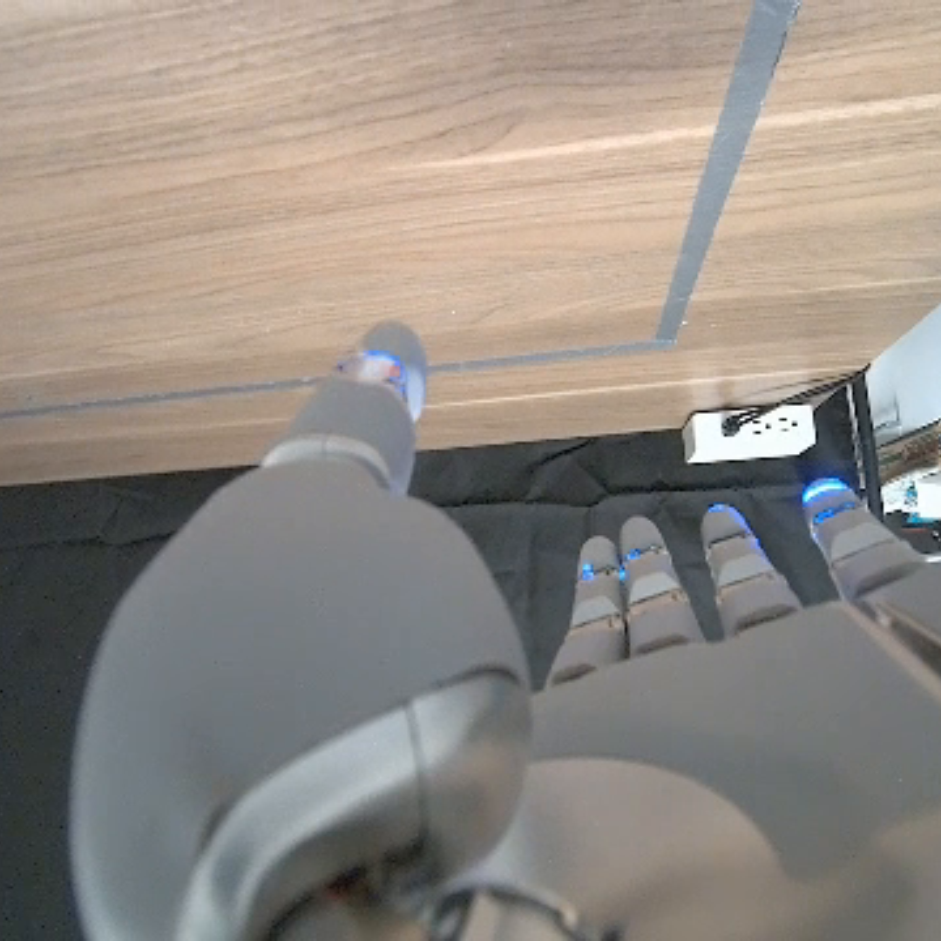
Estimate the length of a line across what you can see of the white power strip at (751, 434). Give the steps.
Real size ≈ 15.1 cm
Edges: (683, 439), (813, 430)
Size in pixels = √((813 − 683)² + (439 − 430)²) = 130 px
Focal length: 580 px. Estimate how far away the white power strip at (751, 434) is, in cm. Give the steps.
Distance from the camera = focal length × real size ÷ size in pixels = 580 × 15.1 ÷ 130 = 67.4 cm
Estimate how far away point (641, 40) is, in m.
0.237
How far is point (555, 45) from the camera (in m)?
0.237
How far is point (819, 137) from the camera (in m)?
0.291
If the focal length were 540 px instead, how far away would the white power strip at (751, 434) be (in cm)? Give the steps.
Distance from the camera = focal length × real size ÷ size in pixels = 540 × 15.1 ÷ 130 = 62.7 cm
